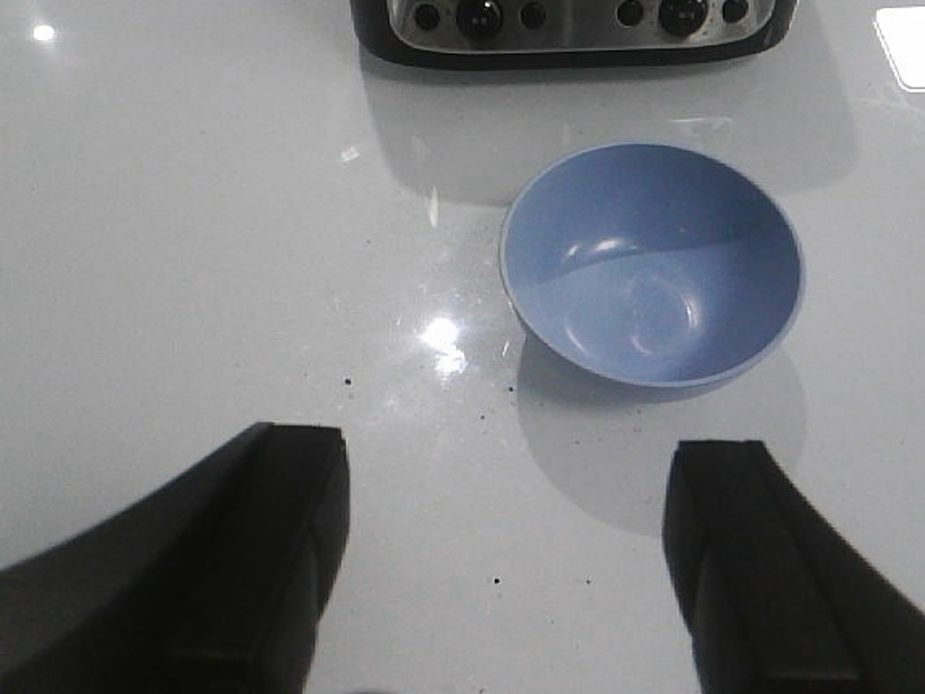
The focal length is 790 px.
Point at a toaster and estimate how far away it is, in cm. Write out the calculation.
Pixel: (447, 10)
Opposite edges: (353, 11), (793, 11)
Size in pixels = 793 − 353 = 440 px
Real size ≈ 25.1 cm
Depth = focal length × real size ÷ size in pixels = 790 × 25.1 ÷ 440 = 45.1 cm
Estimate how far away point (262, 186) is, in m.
0.442
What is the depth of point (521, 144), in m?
0.461
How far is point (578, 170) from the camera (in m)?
0.384
